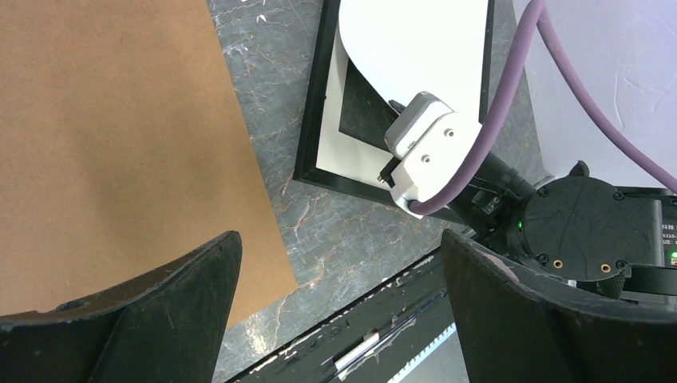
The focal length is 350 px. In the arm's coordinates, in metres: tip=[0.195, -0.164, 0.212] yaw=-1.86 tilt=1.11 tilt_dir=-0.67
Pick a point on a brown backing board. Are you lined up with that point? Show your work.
Brown backing board: at (130, 173)
Going straight down, the gripper lands at: (208, 231)
Offset right in the picture: about -0.063 m
Offset up in the picture: about 0.048 m
Picture right, in the arm's axes = (cos(yaw), sin(yaw)) = (cos(-1.86), sin(-1.86)) = (-0.285, -0.958)
Picture up, in the arm's axes = (-sin(yaw), cos(yaw)) = (0.958, -0.285)
Move = offset right * picture right + offset up * picture up = -0.063 * (-0.285, -0.958) + 0.048 * (0.958, -0.285) = (0.064, 0.047) m
Goal = tip + move = (0.195, -0.164) + (0.064, 0.047) = (0.259, -0.117) m
Distance to move = sqrt(0.064^2 + 0.047^2) = 0.079 m
Lined up (within 0.02 m)? 0.079 >= 0.02, so no
